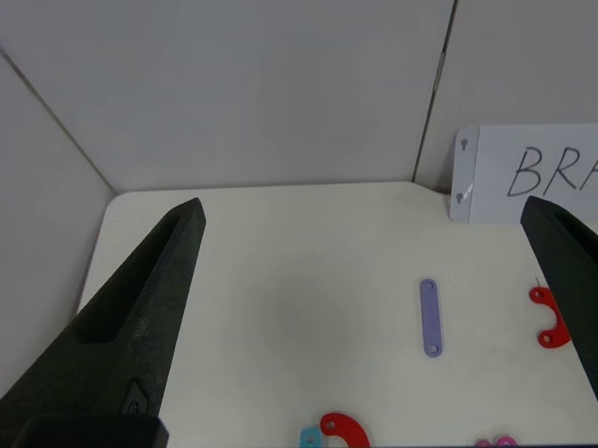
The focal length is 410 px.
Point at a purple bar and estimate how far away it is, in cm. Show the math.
Pixel: (430, 316)
Endpoints: (428, 278), (433, 357)
Apparent size = sqrt((433 - 428)**2 + (357 - 278)**2) = 79 px
Physical size ~ 8.8 cm
Depth = focal length * physical size / apparent size = 410 * 8.8 / 79 = 45.7 cm
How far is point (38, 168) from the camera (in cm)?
42.7
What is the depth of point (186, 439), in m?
0.402
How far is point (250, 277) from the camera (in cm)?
48.8
